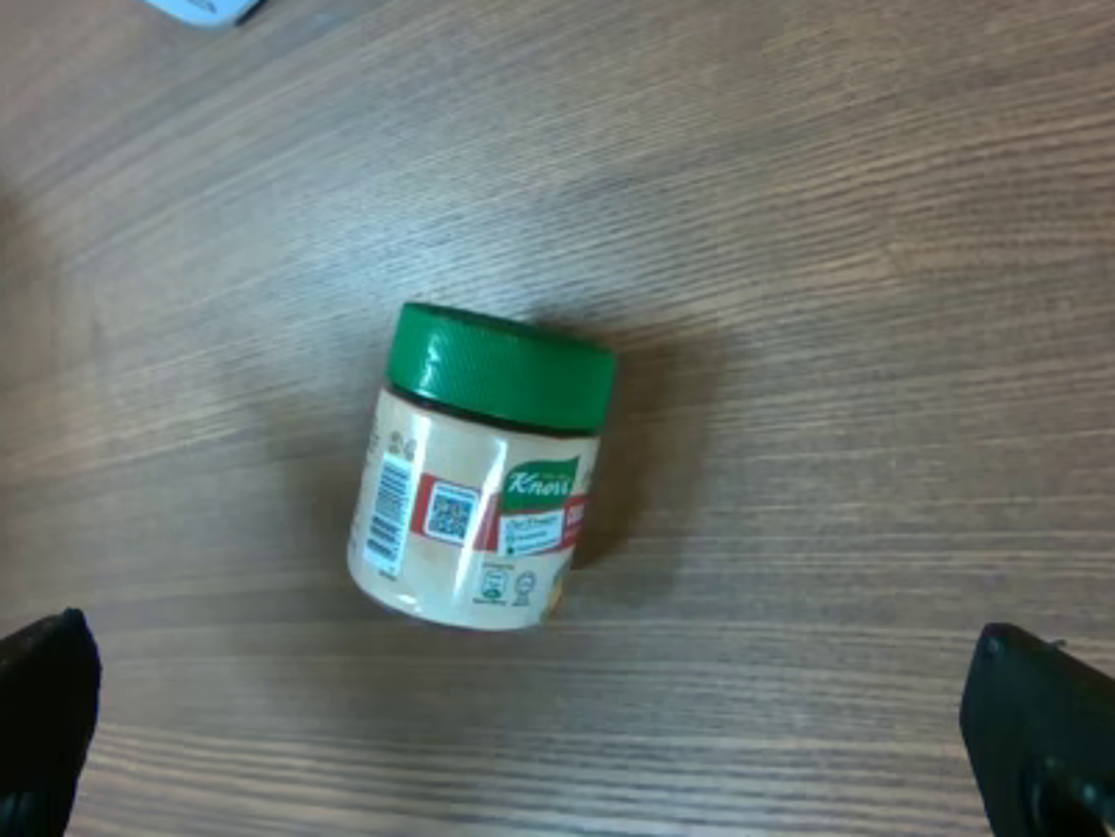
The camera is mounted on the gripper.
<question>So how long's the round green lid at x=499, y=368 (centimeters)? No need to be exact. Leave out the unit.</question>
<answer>6</answer>
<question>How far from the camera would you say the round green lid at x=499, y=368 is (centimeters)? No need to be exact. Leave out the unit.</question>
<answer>24</answer>
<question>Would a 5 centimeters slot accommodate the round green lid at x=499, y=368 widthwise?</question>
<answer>yes</answer>
